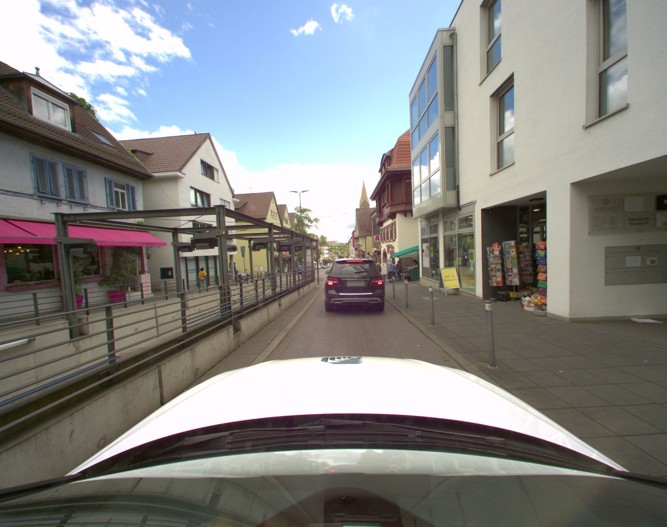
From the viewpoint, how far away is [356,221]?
62756 mm

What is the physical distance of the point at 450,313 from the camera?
7.02 meters

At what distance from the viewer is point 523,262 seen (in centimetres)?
824

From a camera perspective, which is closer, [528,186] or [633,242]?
[633,242]

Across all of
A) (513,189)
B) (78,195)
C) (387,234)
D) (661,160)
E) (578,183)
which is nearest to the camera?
(661,160)

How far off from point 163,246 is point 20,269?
5708mm

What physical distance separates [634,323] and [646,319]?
432 mm

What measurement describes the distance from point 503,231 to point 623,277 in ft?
11.5

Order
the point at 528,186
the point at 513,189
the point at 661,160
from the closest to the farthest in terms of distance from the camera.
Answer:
the point at 661,160 < the point at 528,186 < the point at 513,189

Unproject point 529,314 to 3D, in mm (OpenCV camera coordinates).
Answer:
(4753, 1284, 6183)

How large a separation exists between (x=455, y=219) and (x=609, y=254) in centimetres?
534

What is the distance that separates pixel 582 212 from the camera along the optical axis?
529 centimetres

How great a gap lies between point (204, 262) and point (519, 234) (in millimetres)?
21927

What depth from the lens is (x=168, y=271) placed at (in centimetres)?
1843

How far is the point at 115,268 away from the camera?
41.4 feet

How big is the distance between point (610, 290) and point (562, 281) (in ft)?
3.04

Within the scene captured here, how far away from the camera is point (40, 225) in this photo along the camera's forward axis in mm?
9747

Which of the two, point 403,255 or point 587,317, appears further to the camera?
point 403,255

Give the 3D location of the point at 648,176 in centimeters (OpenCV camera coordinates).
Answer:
(621, -170, 500)

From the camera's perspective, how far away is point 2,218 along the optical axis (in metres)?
8.69

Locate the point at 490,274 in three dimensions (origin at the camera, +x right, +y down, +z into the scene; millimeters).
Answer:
(4997, 399, 8200)

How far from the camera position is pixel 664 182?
5.23m

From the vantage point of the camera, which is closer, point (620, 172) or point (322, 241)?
point (620, 172)
